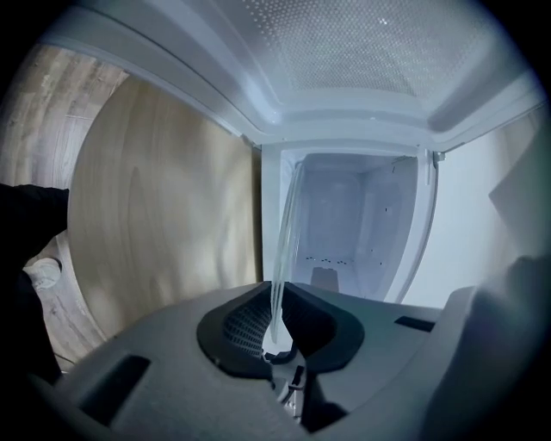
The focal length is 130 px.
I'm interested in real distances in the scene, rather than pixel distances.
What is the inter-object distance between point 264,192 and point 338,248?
13.71 inches

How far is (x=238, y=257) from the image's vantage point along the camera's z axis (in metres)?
0.177

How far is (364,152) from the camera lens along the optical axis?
5.26 inches

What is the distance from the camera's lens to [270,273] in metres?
0.217

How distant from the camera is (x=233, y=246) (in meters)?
0.165

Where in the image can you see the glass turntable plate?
(284,250)

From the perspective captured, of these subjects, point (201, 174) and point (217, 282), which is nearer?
point (201, 174)

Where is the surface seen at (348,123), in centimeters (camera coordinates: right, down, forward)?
(6.4, -8.5, 9.2)

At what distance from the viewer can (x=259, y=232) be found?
226mm

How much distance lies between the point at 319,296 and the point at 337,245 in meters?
0.379

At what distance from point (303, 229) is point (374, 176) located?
0.266 metres

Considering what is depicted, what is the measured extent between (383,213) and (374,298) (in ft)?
0.570

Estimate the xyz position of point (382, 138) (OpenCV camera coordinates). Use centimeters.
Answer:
(11.1, -8.4, 9.9)

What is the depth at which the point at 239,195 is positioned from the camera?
0.166 meters

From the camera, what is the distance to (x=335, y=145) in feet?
0.431

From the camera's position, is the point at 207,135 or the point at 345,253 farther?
the point at 345,253

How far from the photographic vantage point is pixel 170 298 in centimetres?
8.0

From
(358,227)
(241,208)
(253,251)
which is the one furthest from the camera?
(358,227)
